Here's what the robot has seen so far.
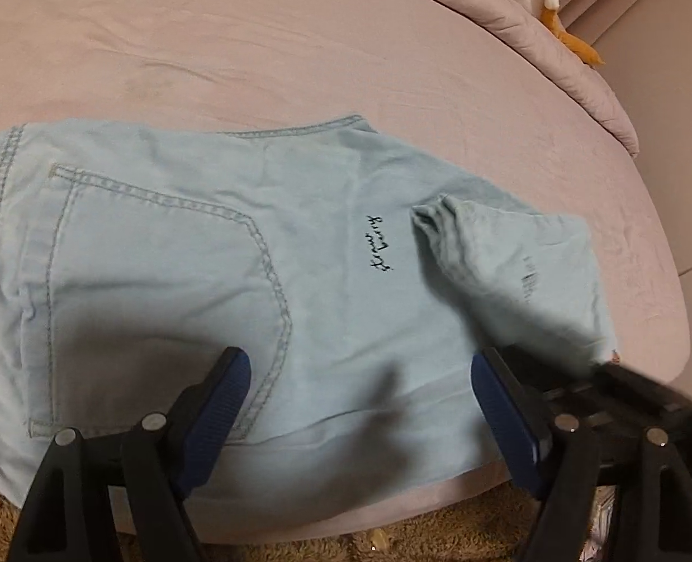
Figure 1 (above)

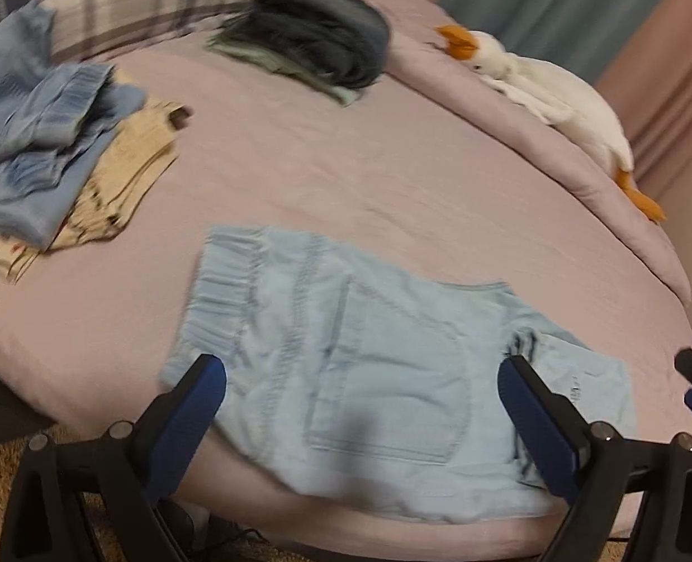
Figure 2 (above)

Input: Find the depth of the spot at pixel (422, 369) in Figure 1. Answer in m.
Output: 0.173
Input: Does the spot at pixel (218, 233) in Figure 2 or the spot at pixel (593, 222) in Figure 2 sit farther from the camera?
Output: spot at pixel (593, 222) in Figure 2
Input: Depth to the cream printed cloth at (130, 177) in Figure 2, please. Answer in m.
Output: 0.207
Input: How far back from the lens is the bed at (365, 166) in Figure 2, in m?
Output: 0.360
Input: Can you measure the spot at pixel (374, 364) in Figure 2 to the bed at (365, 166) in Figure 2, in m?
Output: 0.236
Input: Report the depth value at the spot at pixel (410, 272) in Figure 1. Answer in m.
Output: 0.192
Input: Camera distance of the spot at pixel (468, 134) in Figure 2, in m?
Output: 0.566
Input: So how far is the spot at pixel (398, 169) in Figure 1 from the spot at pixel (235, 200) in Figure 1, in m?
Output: 0.100
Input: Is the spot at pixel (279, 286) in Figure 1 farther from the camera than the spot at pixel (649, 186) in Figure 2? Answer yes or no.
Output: No
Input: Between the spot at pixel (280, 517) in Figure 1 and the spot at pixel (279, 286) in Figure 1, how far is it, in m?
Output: 0.104
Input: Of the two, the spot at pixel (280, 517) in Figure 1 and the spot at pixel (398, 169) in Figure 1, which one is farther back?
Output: spot at pixel (398, 169) in Figure 1
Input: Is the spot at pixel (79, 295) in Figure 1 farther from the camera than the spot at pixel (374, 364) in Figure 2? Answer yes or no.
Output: No
